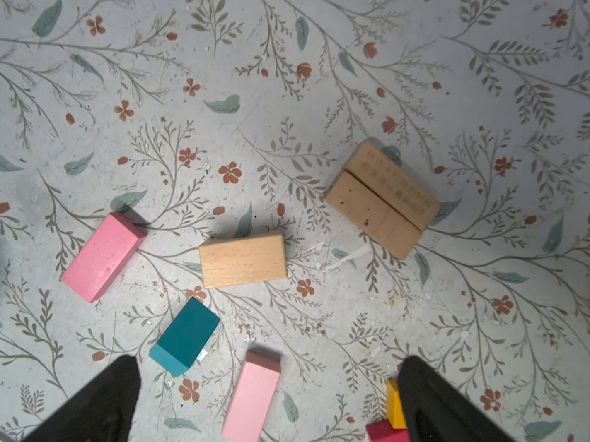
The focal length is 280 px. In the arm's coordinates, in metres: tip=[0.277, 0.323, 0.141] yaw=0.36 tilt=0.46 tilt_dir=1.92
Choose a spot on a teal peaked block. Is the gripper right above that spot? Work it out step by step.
Teal peaked block: pixel (175, 351)
Going straight down, the gripper lands at: (267, 277)
Error right in the picture: about -0.066 m
Error up in the picture: about -0.045 m
Picture right, in the arm's axes = (cos(yaw), sin(yaw)) = (cos(0.36), sin(0.36)) = (0.936, 0.352)
Picture up, in the arm's axes = (-sin(yaw), cos(yaw)) = (-0.352, 0.936)
Move = error right * picture right + error up * picture up = -0.066 * (0.936, 0.352) + (-0.045) * (-0.352, 0.936) = (-0.046, -0.065) m
New position = tip + move = (0.277, 0.323) + (-0.046, -0.065) = (0.231, 0.258) m
Length of the move = sqrt((-0.046)^2 + (-0.065)^2) = 0.080 m
Lined up (within 0.02 m)? 0.080 >= 0.02, so no
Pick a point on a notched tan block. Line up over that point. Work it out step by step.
Notched tan block: pixel (239, 262)
Going straight down, the gripper lands at: (267, 277)
Error right in the picture: about -0.020 m
Error up in the picture: about 0.016 m
Picture right, in the arm's axes = (cos(yaw), sin(yaw)) = (cos(0.36), sin(0.36)) = (0.936, 0.352)
Picture up, in the arm's axes = (-sin(yaw), cos(yaw)) = (-0.352, 0.936)
Move = error right * picture right + error up * picture up = -0.020 * (0.936, 0.352) + 0.016 * (-0.352, 0.936) = (-0.024, 0.008) m
New position = tip + move = (0.277, 0.323) + (-0.024, 0.008) = (0.253, 0.331) m
Length of the move = sqrt((-0.024)^2 + 0.008^2) = 0.025 m
Lined up before the move (within 0.02 m)? 0.025 >= 0.02, so no
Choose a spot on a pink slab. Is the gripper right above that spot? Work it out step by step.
Pink slab: pixel (100, 260)
Going straight down, the gripper lands at: (267, 277)
Error right in the picture: about -0.123 m
Error up in the picture: about 0.015 m
Picture right, in the arm's axes = (cos(yaw), sin(yaw)) = (cos(0.36), sin(0.36)) = (0.936, 0.352)
Picture up, in the arm's axes = (-sin(yaw), cos(yaw)) = (-0.352, 0.936)
Move = error right * picture right + error up * picture up = -0.123 * (0.936, 0.352) + 0.015 * (-0.352, 0.936) = (-0.120, -0.029) m
New position = tip + move = (0.277, 0.323) + (-0.120, -0.029) = (0.157, 0.294) m
Length of the move = sqrt((-0.120)^2 + (-0.029)^2) = 0.123 m
Lined up (within 0.02 m)? 0.123 >= 0.02, so no
